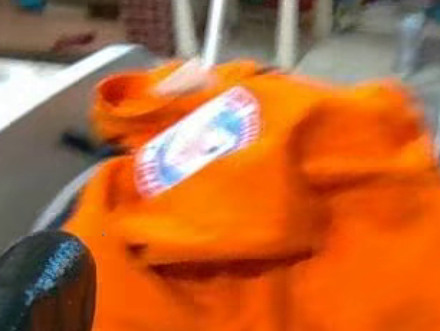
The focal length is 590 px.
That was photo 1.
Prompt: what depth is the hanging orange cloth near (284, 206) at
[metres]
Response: 0.271

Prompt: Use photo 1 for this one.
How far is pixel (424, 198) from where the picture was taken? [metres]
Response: 0.281

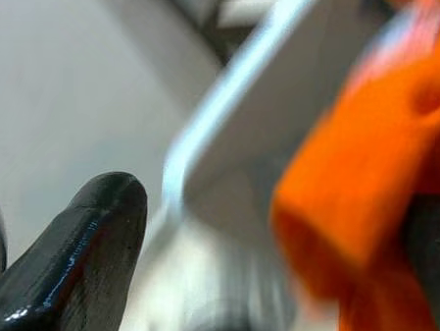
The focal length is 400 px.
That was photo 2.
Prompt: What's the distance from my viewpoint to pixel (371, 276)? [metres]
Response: 0.093

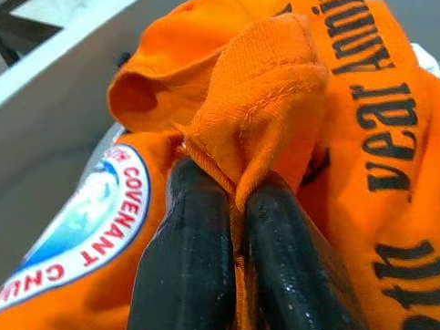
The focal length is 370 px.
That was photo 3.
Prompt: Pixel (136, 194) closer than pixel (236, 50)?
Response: No.

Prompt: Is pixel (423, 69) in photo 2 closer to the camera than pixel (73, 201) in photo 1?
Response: Yes.

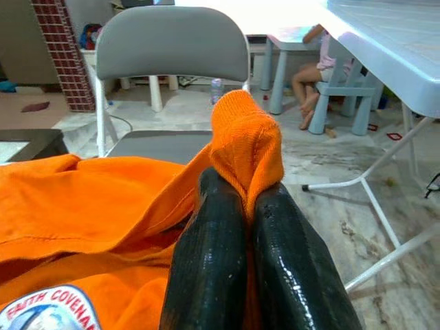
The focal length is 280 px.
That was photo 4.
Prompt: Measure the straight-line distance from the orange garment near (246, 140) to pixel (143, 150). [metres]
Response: 0.783

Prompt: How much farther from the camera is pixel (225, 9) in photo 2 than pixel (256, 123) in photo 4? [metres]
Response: 0.819

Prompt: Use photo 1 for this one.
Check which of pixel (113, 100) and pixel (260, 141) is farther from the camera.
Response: pixel (113, 100)

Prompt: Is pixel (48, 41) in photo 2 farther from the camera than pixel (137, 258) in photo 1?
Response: Yes.

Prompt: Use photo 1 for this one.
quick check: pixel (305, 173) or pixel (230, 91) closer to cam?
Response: pixel (305, 173)

